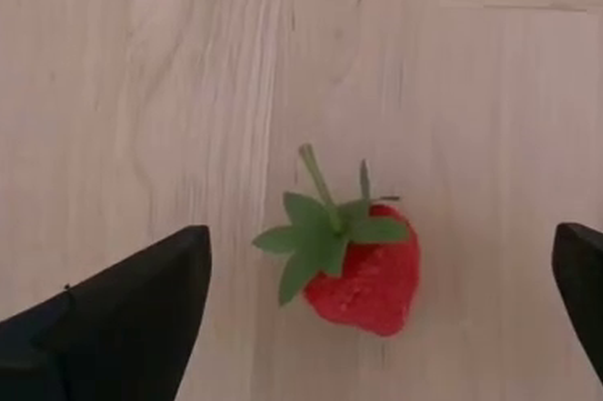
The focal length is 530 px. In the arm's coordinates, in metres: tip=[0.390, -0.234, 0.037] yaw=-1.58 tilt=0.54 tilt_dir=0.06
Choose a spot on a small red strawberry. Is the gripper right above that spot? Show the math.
Small red strawberry: at (362, 274)
Where the gripper would land: (380, 245)
Error right in the picture ~ -0.004 m
Error up in the picture ~ -0.006 m
Picture right, in the arm's axes = (cos(yaw), sin(yaw)) = (cos(-1.58), sin(-1.58)) = (-0.009, -1.000)
Picture up, in the arm's axes = (-sin(yaw), cos(yaw)) = (1.000, -0.009)
Move = error right * picture right + error up * picture up = -0.004 * (-0.009, -1.000) + (-0.006) * (1.000, -0.009) = (-0.006, 0.004) m
Target = tip + move = (0.390, -0.234) + (-0.006, 0.004) = (0.384, -0.230) m
Distance to move = sqrt((-0.006)**2 + 0.004**2) = 0.007 m
Lined up (within 0.02 m)? 0.007 < 0.02, so yes
